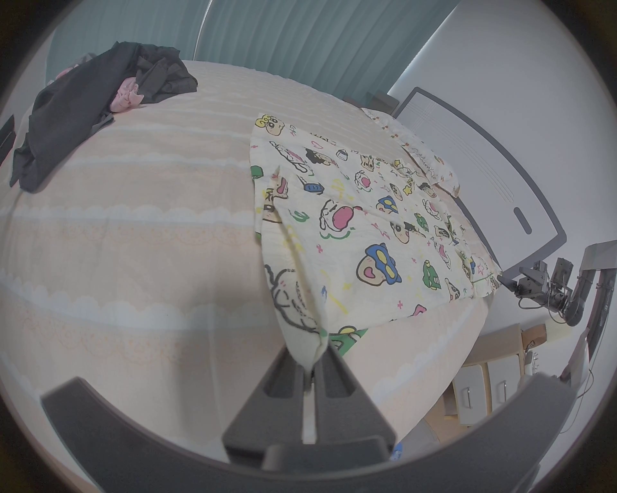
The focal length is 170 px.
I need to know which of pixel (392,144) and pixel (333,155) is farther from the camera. pixel (392,144)
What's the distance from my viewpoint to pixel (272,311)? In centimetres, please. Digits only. 10.2
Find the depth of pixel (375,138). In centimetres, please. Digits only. 56.0
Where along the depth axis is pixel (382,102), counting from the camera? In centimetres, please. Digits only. 112.1
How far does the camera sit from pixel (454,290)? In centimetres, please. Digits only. 20.4
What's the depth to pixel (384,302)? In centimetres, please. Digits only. 12.1
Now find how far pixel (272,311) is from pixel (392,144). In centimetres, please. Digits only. 88.6
